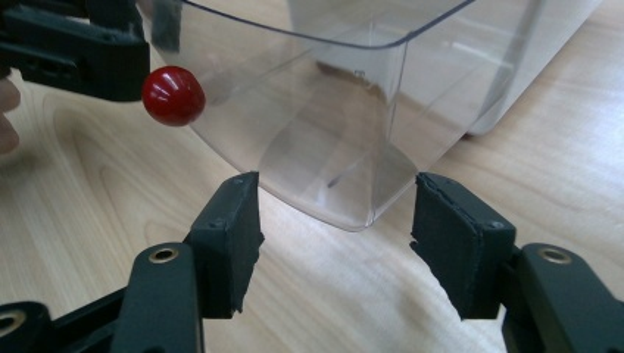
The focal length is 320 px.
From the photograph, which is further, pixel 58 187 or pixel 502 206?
pixel 58 187

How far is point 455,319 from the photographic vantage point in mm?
114

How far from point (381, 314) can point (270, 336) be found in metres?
0.043

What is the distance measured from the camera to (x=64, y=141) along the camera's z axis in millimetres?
210

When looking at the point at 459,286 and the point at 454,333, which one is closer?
the point at 459,286

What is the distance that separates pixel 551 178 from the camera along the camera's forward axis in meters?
0.142

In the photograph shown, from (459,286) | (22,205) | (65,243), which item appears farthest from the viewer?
(22,205)

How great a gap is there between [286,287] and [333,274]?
0.020 m

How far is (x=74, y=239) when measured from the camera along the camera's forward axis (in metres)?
0.161

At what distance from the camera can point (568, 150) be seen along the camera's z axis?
150 mm

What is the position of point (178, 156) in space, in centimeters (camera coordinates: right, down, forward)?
(-7.7, -1.1, 18.6)

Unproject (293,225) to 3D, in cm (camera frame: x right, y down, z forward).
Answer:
(-0.8, 2.3, 14.7)

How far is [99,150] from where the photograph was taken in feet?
0.654

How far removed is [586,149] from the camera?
14.9 cm

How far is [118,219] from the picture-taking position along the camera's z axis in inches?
6.46

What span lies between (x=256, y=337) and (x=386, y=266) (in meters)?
0.057

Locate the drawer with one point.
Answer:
[353,111]

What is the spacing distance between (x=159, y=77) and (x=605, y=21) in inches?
10.56
